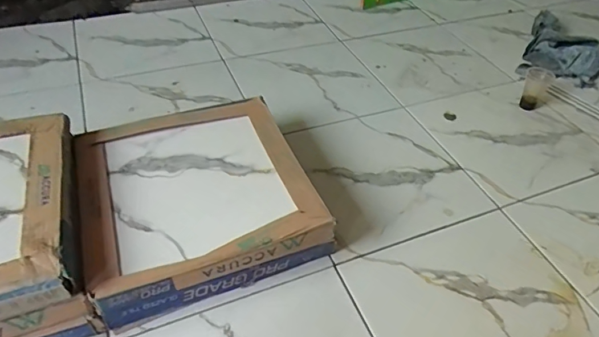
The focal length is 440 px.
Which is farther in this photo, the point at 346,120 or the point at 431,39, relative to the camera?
the point at 431,39

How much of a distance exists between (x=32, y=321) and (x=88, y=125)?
0.550 metres

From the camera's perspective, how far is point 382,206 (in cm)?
93.6

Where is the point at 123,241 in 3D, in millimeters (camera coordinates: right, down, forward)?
(-286, 119, 725)

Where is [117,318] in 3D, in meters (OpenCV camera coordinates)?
(-0.291, 0.240, 0.711)

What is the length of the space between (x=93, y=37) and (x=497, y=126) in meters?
1.228

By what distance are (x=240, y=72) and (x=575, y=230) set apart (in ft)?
3.091

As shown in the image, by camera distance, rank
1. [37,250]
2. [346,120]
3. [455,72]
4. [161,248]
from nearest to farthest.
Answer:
[37,250] < [161,248] < [346,120] < [455,72]

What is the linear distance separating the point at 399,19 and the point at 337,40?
0.319 metres

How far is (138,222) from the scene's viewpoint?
0.761 metres

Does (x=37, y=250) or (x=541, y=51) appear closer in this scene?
(x=37, y=250)

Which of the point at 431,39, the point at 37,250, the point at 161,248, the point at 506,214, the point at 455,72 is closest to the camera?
the point at 37,250

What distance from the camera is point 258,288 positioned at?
0.786 meters

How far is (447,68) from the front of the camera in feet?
4.474

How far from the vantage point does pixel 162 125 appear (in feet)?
3.103

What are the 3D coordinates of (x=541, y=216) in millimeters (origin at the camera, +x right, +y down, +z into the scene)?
(528, 105, 935)

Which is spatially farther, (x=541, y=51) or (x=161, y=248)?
(x=541, y=51)

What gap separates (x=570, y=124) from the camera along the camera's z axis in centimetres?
118.7

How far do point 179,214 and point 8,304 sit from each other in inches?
10.67

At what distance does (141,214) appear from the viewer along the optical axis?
2.528 feet

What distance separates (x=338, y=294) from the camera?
0.772 m

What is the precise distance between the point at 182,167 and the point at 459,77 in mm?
900

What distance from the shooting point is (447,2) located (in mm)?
1771
